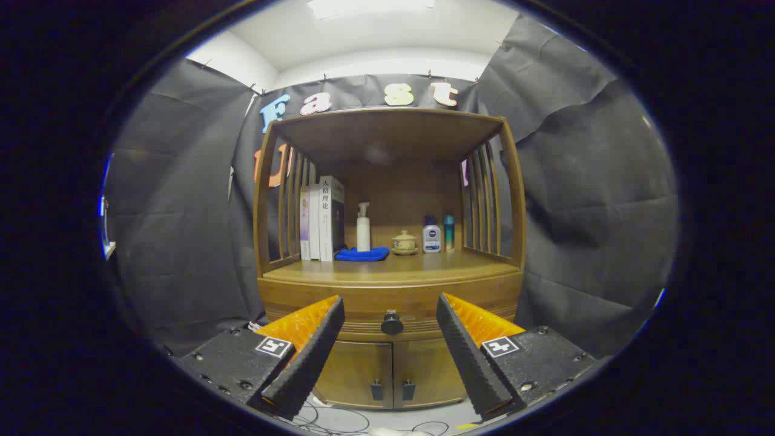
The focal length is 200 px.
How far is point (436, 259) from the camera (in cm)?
52.4
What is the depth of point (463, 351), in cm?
7.4
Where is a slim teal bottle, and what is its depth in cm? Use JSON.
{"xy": [448, 217], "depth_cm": 65.6}
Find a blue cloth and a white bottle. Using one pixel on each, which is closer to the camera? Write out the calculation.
Blue cloth: at (348, 255), depth ≈ 52.5 cm
White bottle: at (361, 224), depth ≈ 62.5 cm
Compare the depths: 52.5 < 62.5
Closer to the camera: blue cloth
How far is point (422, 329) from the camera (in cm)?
30.6
